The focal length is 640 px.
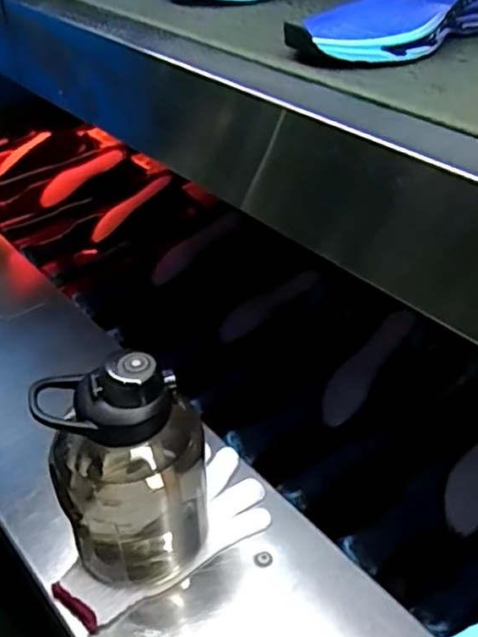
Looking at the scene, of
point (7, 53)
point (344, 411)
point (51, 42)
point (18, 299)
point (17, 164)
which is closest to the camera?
point (51, 42)

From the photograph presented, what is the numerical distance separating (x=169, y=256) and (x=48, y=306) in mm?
226

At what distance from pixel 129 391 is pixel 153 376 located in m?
0.02

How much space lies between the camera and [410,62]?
1.579 feet

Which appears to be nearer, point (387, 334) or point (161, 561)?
point (161, 561)

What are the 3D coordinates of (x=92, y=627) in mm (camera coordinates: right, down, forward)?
(-128, 269, 561)

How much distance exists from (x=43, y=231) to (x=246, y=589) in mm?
877

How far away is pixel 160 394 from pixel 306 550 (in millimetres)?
236

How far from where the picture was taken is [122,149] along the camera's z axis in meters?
1.37

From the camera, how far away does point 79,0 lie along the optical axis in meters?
0.67

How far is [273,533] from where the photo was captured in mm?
637

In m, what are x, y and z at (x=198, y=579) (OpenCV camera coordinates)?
(-0.038, 0.247, 0.609)

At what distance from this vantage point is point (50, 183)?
1334mm

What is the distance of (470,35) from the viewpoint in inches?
21.19

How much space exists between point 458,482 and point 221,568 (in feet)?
0.91

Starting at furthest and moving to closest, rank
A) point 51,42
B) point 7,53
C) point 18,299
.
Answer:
point 18,299 > point 7,53 > point 51,42

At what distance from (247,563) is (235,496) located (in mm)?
73

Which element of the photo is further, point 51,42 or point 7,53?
point 7,53

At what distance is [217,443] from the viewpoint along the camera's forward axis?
2.368 feet

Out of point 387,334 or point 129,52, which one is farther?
point 387,334

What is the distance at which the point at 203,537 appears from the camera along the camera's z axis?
1.991ft

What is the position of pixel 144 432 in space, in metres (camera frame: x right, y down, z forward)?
(-0.074, 0.089, 0.505)

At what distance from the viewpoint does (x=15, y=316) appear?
934 mm
